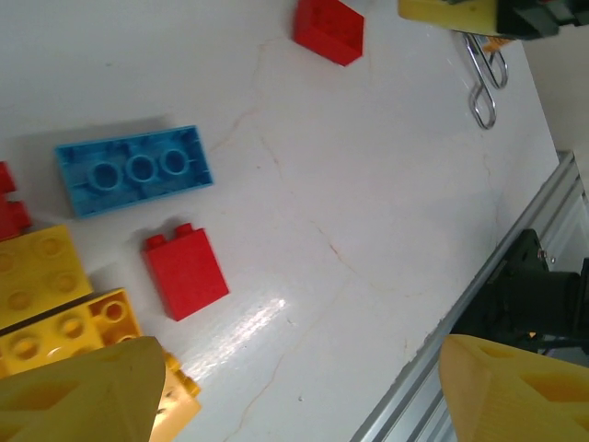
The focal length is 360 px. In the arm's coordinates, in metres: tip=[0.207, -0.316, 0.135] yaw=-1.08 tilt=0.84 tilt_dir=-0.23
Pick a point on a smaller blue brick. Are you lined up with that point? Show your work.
Smaller blue brick: pixel (111, 174)
Going straight down, the gripper lands at: (176, 319)
Offset right in the picture ≈ -0.034 m
Offset up in the picture ≈ 0.067 m
Picture right, in the arm's axes = (cos(yaw), sin(yaw)) = (cos(-1.08), sin(-1.08)) = (0.471, -0.882)
Picture up, in the arm's axes = (-sin(yaw), cos(yaw)) = (0.882, 0.471)
Move = offset right × picture right + offset up × picture up = -0.034 × (0.471, -0.882) + 0.067 × (0.882, 0.471) = (0.043, 0.062) m
Goal = tip + move = (0.207, -0.316) + (0.043, 0.062) = (0.250, -0.254) m
Distance to move = √(0.043² + 0.062²) = 0.075 m
Lined up (within 0.02 m)? 0.075 ≥ 0.02, so no
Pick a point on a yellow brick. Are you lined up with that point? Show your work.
Yellow brick: pixel (41, 272)
Going straight down, the gripper lands at: (176, 319)
Offset right in the picture ≈ -0.057 m
Offset up in the picture ≈ 0.023 m
Picture right, in the arm's axes = (cos(yaw), sin(yaw)) = (cos(-1.08), sin(-1.08)) = (0.471, -0.882)
Picture up, in the arm's axes = (-sin(yaw), cos(yaw)) = (0.882, 0.471)
Move = offset right × picture right + offset up × picture up = -0.057 × (0.471, -0.882) + 0.023 × (0.882, 0.471) = (-0.007, 0.061) m
Goal = tip + move = (0.207, -0.316) + (-0.007, 0.061) = (0.200, -0.255) m
Distance to move = √((-0.007)² + 0.061²) = 0.061 m
Lined up (within 0.02 m)? 0.061 ≥ 0.02, so no
